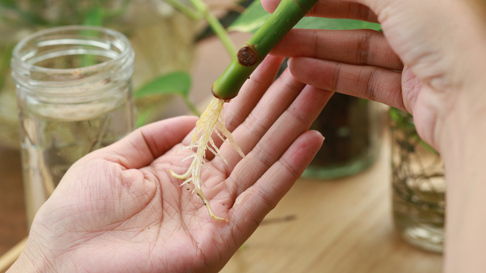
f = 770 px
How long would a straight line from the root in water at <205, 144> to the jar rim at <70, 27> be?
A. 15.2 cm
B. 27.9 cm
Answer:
A.
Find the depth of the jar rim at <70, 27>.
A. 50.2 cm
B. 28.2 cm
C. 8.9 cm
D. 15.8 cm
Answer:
A.
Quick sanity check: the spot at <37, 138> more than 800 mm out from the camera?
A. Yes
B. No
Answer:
B.
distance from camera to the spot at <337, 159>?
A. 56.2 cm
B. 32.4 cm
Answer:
A.
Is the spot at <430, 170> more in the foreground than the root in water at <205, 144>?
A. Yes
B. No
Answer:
B.
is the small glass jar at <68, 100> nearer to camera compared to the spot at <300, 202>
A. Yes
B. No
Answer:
A.
